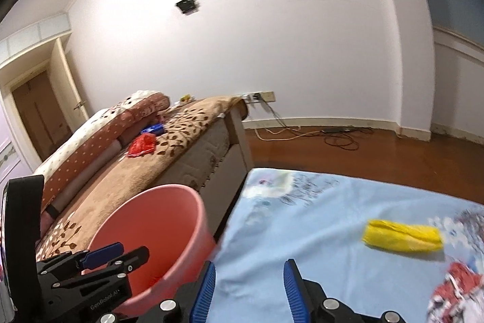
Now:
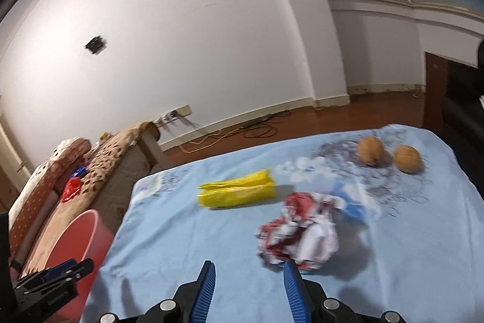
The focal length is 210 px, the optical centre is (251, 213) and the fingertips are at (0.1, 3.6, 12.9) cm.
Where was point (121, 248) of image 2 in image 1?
[238, 257]
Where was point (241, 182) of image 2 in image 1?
[417, 234]
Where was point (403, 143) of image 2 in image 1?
out of view
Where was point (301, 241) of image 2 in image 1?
[464, 314]
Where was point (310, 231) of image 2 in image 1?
[473, 307]
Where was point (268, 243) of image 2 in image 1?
[448, 313]
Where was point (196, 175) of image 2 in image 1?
[343, 194]
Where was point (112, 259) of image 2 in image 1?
[223, 269]
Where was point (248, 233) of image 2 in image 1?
[408, 287]
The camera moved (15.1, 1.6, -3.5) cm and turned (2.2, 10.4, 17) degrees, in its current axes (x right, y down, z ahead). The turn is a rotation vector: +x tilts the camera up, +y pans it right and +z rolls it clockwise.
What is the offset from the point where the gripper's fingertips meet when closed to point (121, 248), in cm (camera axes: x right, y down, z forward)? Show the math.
Match in image 1: (238, 257)
Lens distortion: too large to triangulate
Estimated depth ≈ 26.4 cm
Right of the camera ≈ -19.2 cm
Down from the camera ≈ 5.2 cm
Offset = (right, down, depth) − fingertips = (-19.2, 5.2, 26.4) − (0.1, 3.6, 12.9) = (-19.3, 1.6, 13.5) cm
Between the fingers? no
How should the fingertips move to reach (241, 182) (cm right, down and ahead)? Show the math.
Match in image 1: (417, 234)
Lens distortion: too large to triangulate
Estimated depth ≈ 23.2 cm
Right of the camera = (x − centre x) × depth / focal length = (241 − 251) × 23.2 / 210 = -1.1 cm
Down from the camera = (y − centre y) × depth / focal length = (182 − 213) × 23.2 / 210 = -3.4 cm
Offset = (right, down, depth) − fingertips = (-1.1, -3.4, 23.2) − (0.1, 3.6, 12.9) = (-1.2, -7.0, 10.3) cm
Between the fingers? no
